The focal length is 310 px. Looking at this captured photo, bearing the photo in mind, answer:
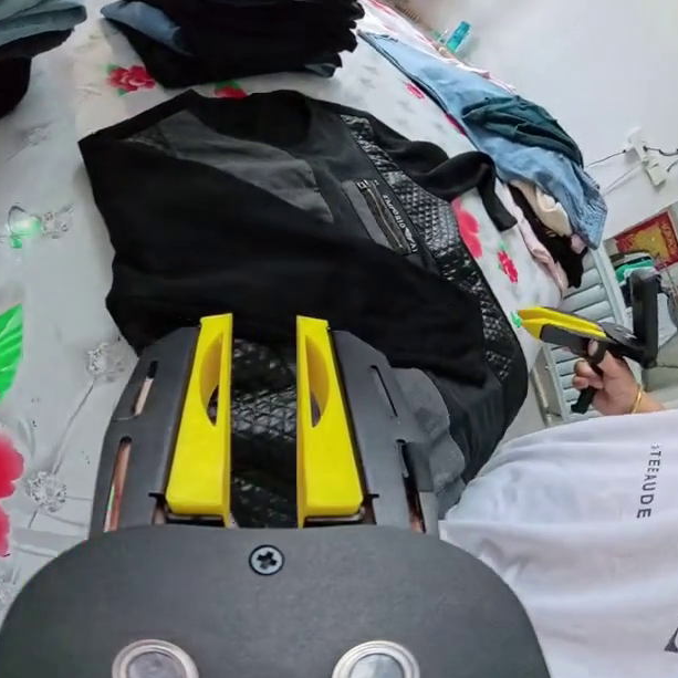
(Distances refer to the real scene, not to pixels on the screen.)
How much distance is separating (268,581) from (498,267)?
2.442 feet

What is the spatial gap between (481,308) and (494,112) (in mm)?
829

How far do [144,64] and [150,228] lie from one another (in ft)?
1.24

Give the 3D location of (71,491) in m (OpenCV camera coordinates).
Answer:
(-0.213, 0.135, 0.176)

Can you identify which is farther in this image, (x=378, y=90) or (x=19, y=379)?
(x=378, y=90)

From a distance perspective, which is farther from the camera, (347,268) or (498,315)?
(498,315)

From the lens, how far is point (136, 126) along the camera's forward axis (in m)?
0.27

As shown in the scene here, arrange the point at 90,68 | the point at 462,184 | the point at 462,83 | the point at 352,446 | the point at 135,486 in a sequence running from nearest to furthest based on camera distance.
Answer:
the point at 135,486
the point at 352,446
the point at 90,68
the point at 462,184
the point at 462,83

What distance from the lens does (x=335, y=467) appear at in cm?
7.3

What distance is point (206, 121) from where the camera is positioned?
0.33 m

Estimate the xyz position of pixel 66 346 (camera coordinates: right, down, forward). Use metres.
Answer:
(-0.233, 0.011, 0.201)

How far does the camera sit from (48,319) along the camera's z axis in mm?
194

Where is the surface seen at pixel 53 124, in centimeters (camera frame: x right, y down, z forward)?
(-34.4, -27.3, 21.6)

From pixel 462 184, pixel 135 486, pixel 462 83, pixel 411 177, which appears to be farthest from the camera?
pixel 462 83

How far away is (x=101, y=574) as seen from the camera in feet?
0.12

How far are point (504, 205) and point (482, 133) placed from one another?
29.5 centimetres

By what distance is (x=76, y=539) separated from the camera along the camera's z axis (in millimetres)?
166

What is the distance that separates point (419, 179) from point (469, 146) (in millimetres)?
519

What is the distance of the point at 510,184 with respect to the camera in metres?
0.89

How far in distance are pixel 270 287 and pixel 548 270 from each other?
949mm

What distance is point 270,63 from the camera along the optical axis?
39.9 centimetres

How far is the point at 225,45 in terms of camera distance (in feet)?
1.02

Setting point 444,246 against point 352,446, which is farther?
point 444,246
